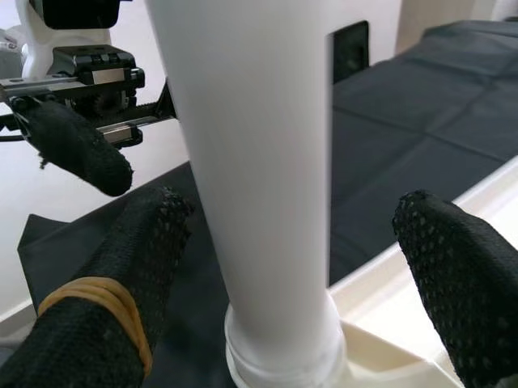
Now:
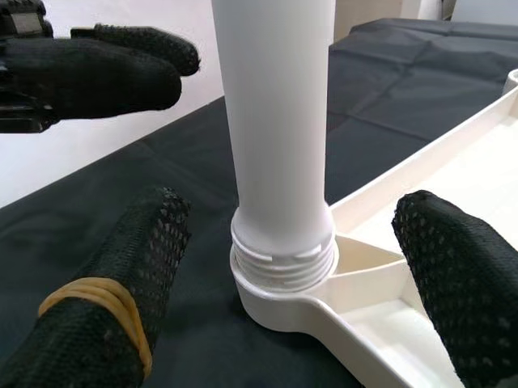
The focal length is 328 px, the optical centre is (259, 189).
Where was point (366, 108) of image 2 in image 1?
[445, 126]
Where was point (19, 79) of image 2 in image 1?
moved
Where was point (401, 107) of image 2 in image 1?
[485, 126]
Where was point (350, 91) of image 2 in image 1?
[427, 106]
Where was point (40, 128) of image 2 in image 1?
moved
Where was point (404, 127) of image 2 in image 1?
[490, 150]
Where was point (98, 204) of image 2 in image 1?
hidden
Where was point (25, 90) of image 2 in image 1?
moved
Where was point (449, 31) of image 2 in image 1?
out of view
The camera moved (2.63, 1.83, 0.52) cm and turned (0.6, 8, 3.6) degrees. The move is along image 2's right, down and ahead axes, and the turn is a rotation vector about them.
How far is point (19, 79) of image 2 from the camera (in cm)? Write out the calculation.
Same point in image 1: it moved, so can't triangulate
Estimated depth: about 13.1 cm
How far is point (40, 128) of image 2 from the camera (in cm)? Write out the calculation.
Same point in image 1: it moved, so can't triangulate
Estimated depth: about 15.0 cm
